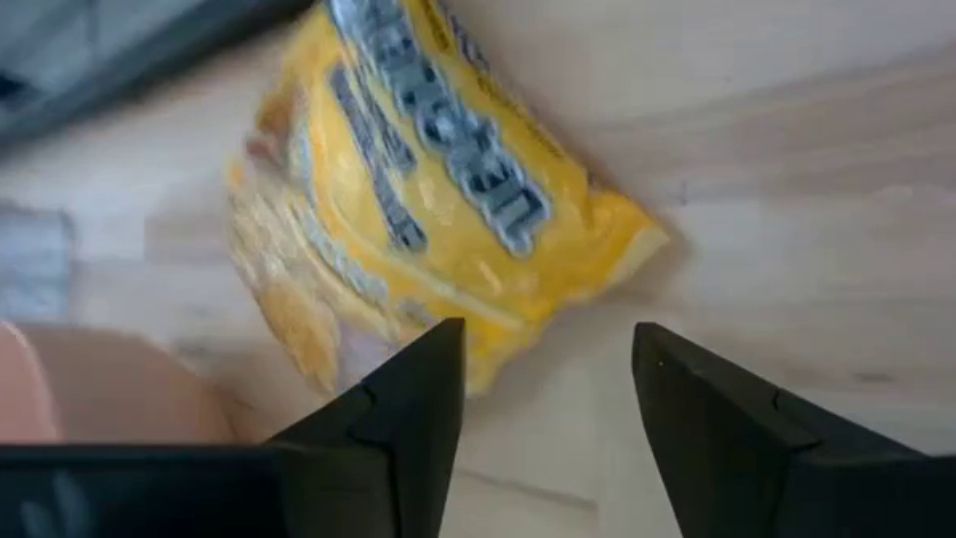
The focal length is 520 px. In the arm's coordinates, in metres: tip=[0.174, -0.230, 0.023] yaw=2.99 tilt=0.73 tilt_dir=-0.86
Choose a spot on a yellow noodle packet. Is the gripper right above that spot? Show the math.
Yellow noodle packet: pixel (423, 216)
Going straight down, the gripper lands at: (618, 332)
Error right in the picture ≈ -0.033 m
Error up in the picture ≈ 0.028 m
Picture right, in the arm's axes = (cos(yaw), sin(yaw)) = (cos(2.99), sin(2.99)) = (-0.989, 0.151)
Picture up, in the arm's axes = (-sin(yaw), cos(yaw)) = (-0.151, -0.989)
Move = error right · picture right + error up · picture up = -0.033 · (-0.989, 0.151) + 0.028 · (-0.151, -0.989) = (0.028, -0.033) m
Goal = tip + move = (0.174, -0.230) + (0.028, -0.033) = (0.202, -0.263) m
Length of the move = √(0.028² + (-0.033)²) = 0.043 m
Lined up (within 0.02 m)? 0.043 ≥ 0.02, so no
